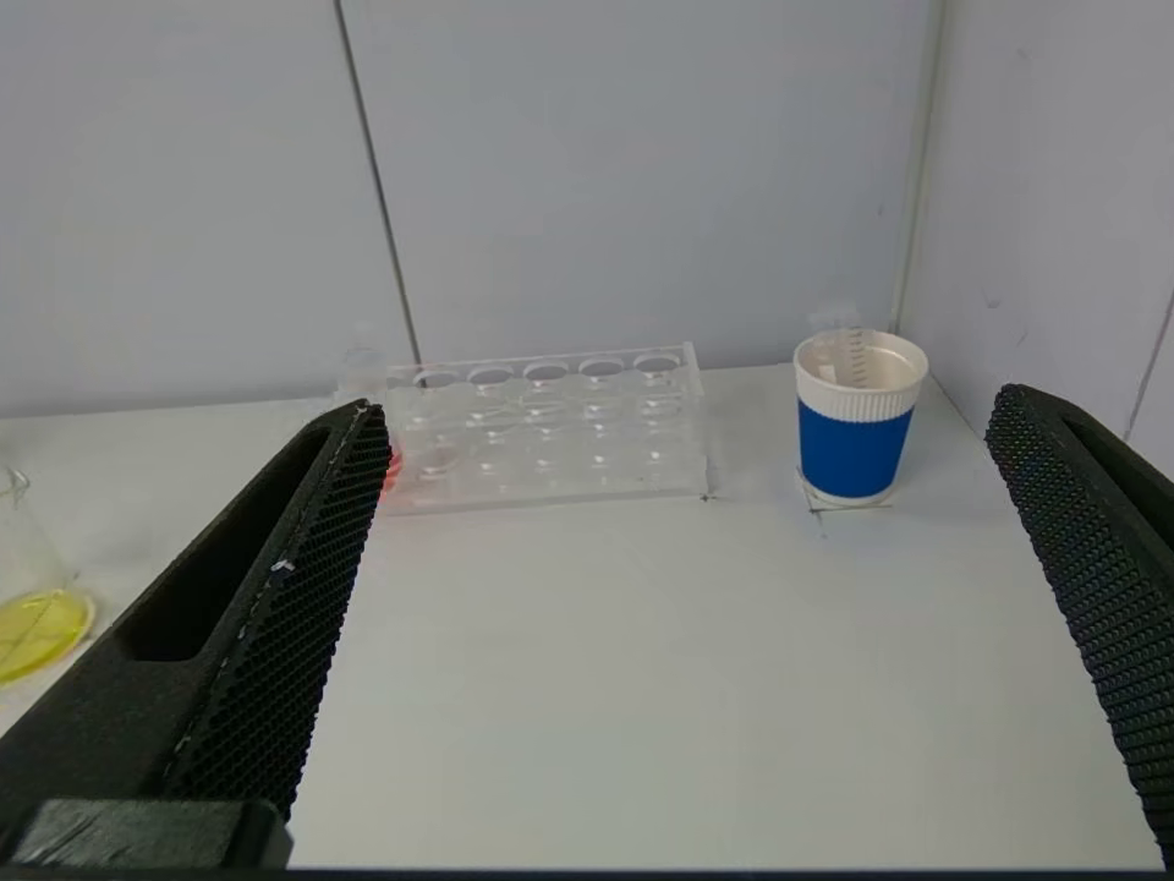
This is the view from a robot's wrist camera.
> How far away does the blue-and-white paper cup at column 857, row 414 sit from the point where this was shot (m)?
approx. 0.448 m
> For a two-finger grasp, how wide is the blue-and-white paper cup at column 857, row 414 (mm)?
approx. 64 mm
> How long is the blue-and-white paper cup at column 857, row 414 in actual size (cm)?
approx. 10.6 cm
